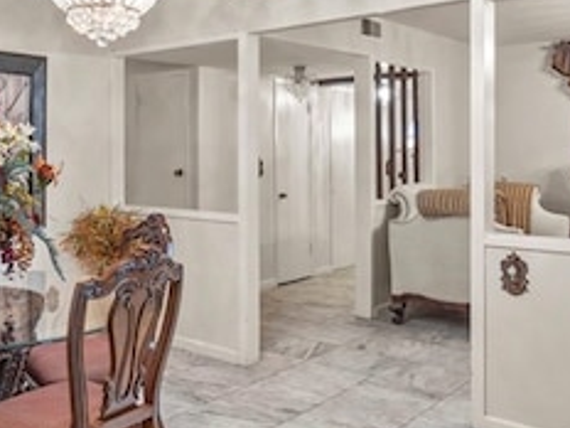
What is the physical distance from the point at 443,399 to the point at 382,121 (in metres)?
2.90

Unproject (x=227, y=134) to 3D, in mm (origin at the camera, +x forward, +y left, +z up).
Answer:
(6682, 571, 790)

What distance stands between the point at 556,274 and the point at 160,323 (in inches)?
71.2

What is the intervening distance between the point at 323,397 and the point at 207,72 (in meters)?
3.56

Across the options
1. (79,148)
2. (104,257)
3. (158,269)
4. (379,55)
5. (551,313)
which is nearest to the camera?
(158,269)

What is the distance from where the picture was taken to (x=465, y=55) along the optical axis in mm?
6902

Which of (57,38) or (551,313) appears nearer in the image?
(551,313)

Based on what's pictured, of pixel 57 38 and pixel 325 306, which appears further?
pixel 325 306

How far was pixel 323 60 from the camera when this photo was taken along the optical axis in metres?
5.94

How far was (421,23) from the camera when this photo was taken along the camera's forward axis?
5.82 m

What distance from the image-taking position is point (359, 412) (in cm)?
366

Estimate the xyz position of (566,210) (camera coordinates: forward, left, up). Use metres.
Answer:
(7.04, -2.75, 0.07)

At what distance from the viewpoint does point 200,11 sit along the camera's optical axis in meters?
4.45

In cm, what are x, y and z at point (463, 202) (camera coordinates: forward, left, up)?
(520, -130, 10)

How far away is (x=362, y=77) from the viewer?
5741mm

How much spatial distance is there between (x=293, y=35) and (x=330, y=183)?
2940mm

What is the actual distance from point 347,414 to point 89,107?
276 cm

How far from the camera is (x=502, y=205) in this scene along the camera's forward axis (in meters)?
5.59

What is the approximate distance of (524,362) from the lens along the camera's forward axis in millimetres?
3299

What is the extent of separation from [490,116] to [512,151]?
4075mm

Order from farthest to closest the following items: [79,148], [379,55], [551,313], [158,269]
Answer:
[379,55]
[79,148]
[551,313]
[158,269]

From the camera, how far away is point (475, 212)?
133 inches

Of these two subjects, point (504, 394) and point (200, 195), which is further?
point (200, 195)
